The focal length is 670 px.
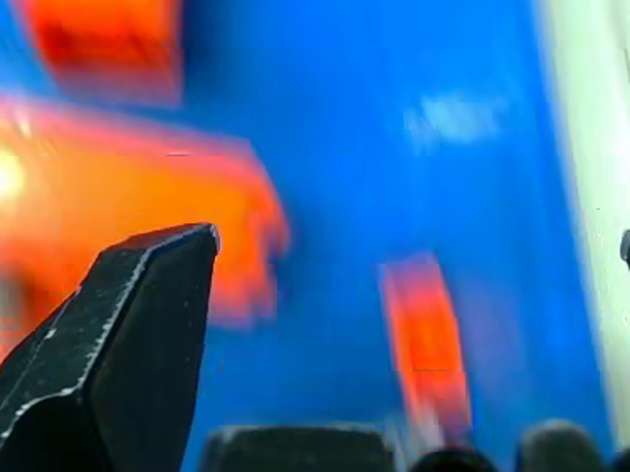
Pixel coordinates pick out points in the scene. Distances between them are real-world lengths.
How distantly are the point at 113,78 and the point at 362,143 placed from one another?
2.41 inches

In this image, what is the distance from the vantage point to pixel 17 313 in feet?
0.436

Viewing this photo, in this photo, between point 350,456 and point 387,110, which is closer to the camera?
point 350,456

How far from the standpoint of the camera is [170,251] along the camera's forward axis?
0.271 ft

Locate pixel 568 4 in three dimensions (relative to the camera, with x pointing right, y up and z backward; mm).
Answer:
(78, 71, -196)

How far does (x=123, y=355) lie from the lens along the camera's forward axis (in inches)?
2.58

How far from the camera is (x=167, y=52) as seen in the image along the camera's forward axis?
0.498ft

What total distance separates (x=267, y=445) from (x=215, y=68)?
131 millimetres

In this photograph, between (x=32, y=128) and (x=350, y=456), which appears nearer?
(x=350, y=456)

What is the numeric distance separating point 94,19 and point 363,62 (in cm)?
6.5

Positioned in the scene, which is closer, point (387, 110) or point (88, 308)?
point (88, 308)

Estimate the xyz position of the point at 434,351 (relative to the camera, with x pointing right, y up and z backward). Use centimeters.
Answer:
(2.8, -2.7, -15.2)

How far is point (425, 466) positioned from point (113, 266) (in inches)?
1.61

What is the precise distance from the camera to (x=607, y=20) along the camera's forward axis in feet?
0.651

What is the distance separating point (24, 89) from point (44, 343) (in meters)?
0.114

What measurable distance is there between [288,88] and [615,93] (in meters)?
0.101

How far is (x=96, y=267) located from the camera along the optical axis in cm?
7.6

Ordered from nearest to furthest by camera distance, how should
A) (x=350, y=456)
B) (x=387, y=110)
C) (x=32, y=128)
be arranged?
(x=350, y=456) → (x=32, y=128) → (x=387, y=110)

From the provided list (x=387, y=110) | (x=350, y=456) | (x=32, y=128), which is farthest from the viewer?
(x=387, y=110)

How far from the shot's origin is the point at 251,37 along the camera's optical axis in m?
0.170

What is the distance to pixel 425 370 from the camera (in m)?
0.151

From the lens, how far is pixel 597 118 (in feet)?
0.622

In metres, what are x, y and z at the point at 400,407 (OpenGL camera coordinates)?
(0.020, -0.039, -0.151)
